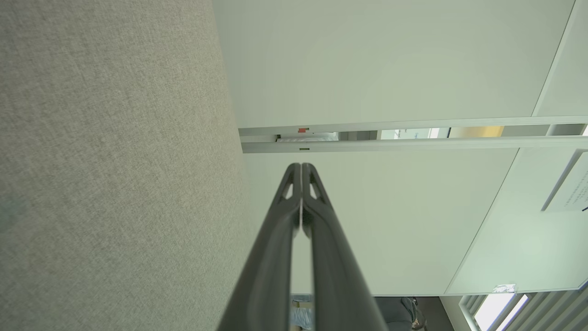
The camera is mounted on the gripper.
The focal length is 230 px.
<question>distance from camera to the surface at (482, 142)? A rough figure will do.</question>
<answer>about 78 centimeters</answer>
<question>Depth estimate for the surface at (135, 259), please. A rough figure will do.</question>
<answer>about 18 centimeters</answer>
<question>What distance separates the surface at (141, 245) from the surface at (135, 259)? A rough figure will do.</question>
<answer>about 1 centimeter</answer>
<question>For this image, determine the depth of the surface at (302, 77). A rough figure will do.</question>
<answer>about 67 centimeters</answer>
